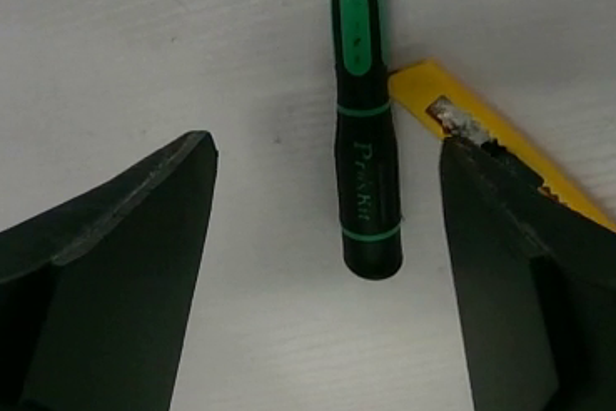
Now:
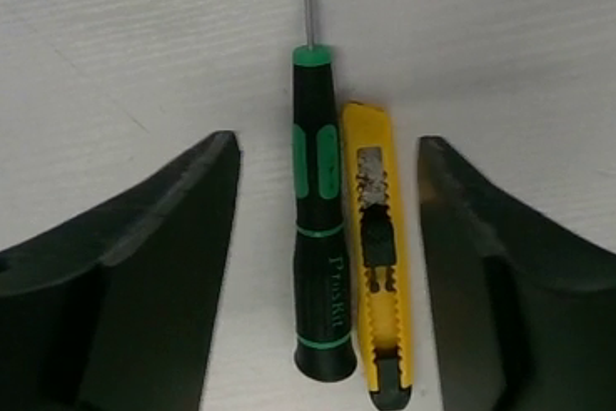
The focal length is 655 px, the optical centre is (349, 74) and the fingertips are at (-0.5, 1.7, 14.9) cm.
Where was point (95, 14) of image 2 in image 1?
out of view
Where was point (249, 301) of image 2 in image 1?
[298, 211]
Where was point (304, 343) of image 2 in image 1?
[349, 235]
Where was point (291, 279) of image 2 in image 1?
[333, 168]
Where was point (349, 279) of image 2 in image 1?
[396, 169]
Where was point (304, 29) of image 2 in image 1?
out of view
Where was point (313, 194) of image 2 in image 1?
[343, 68]
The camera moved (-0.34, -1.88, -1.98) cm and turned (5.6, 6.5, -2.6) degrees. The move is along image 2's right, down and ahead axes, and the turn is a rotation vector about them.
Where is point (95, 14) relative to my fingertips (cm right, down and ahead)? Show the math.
Match in image 1: out of view, so can't triangulate
Estimated depth ≈ 16.7 cm
Right of the camera = (x - centre x) · depth / focal length = (95 - 349) · 16.7 / 655 = -6.5 cm
Down from the camera = (y - centre y) · depth / focal length = (14 - 74) · 16.7 / 655 = -1.5 cm
From the fingertips = (right, down, depth) - fingertips = (-6.5, -1.5, 16.7) - (-0.5, 1.7, 14.9) = (-6.0, -3.2, 1.8) cm
If I closed now, would that point be between the fingertips? no
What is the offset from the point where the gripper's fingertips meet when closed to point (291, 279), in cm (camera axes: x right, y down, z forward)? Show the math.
Match in image 1: (333, 168)
Lens distortion: small
With the camera's turn undone = (333, 168) rotated by (-5.6, -6.5, 2.6) degrees = (251, 233)
Parallax in y = 233 - 279 = -46 px
Pixels from centre = 233 - 74 = 159 px
Depth = (focal length · move down - pixels from centre · move ahead) / parallax = (655 · (-1.88) - 159 · (-1.98)) / (-46) = (-1231.4 - (-314.82)) / (-46) = -916.58 / (-46) = 19.9 cm
Right of the camera = (x - centre x) · depth / focal length = (291 - 349) · 19.9 / 655 = -1.8 cm
Down from the camera = (y - centre y) · depth / focal length = (279 - 74) · 19.9 / 655 = 6.2 cm
From the fingertips = (right, down, depth) - fingertips = (-1.8, 6.2, 19.9) - (-0.5, 1.7, 14.9) = (-1.3, 4.5, 5.0) cm
If I closed now, would that point be between the fingertips? no
